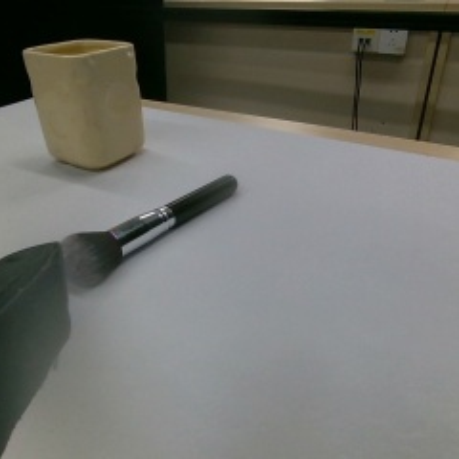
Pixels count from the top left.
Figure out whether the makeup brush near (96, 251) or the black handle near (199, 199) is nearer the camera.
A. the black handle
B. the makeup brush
B
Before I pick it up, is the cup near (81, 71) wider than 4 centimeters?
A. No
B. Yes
B
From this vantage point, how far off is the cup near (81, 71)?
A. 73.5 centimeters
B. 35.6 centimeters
B
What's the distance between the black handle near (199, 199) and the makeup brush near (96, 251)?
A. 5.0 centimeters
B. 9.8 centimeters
B
